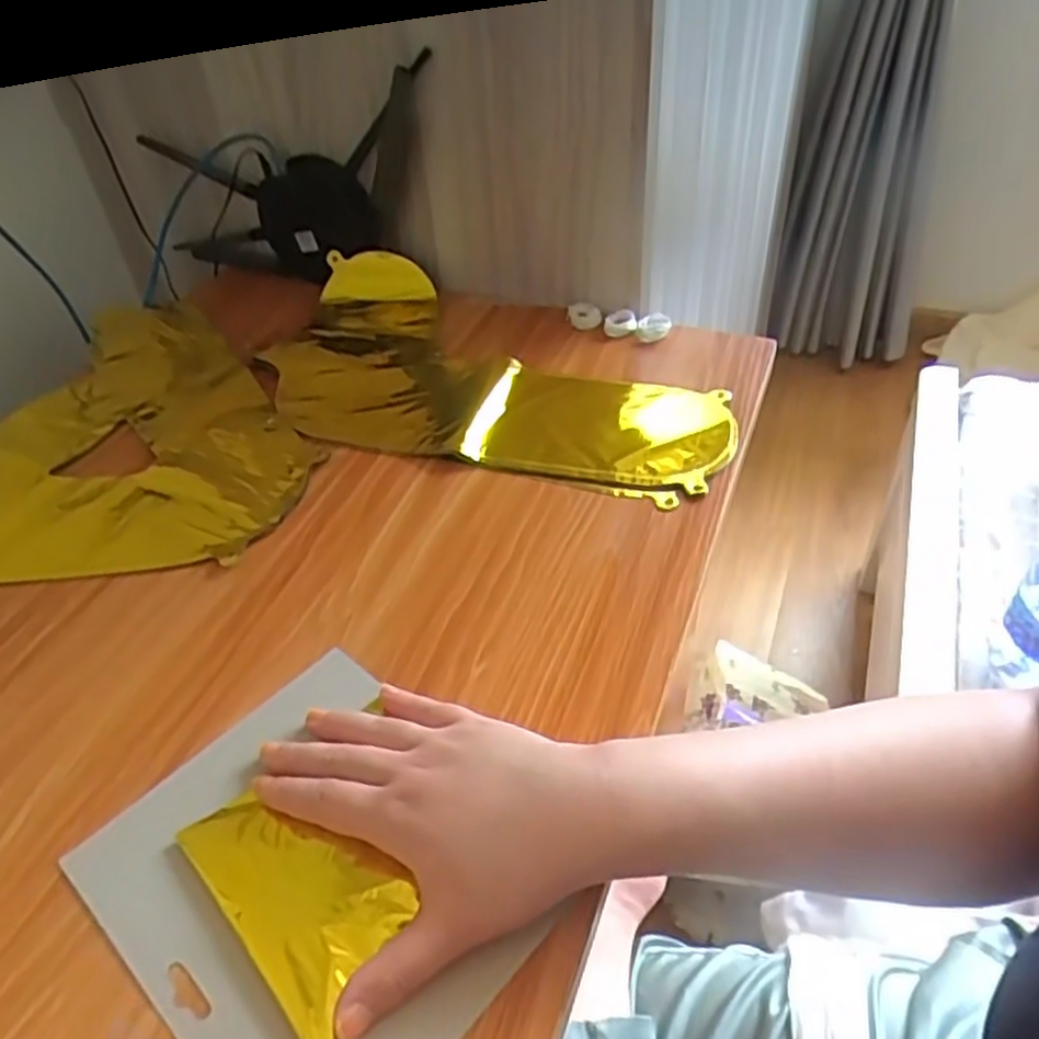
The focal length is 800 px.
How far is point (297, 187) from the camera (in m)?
0.71
